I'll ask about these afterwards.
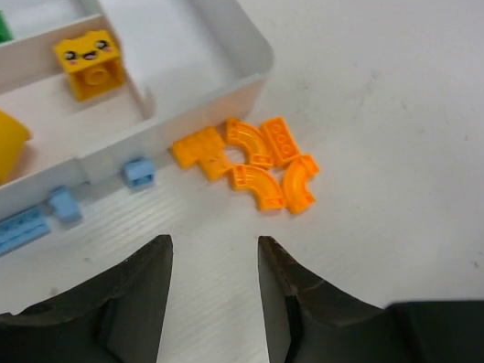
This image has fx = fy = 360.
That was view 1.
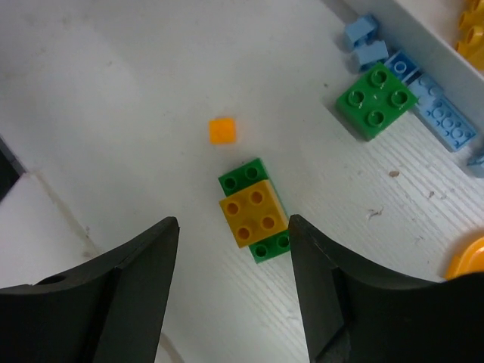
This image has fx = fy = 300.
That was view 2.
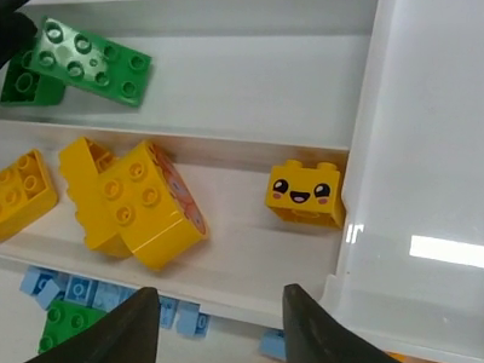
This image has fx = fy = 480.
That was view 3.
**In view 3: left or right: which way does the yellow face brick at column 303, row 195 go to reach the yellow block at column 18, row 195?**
left

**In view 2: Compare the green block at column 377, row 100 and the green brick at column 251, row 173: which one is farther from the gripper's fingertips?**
green block

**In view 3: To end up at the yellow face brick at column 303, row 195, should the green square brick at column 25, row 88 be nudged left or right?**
right

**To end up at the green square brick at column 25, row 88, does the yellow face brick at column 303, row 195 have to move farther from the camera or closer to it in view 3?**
farther

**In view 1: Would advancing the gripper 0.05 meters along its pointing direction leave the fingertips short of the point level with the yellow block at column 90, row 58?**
Yes

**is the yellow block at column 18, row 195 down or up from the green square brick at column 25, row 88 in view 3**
down

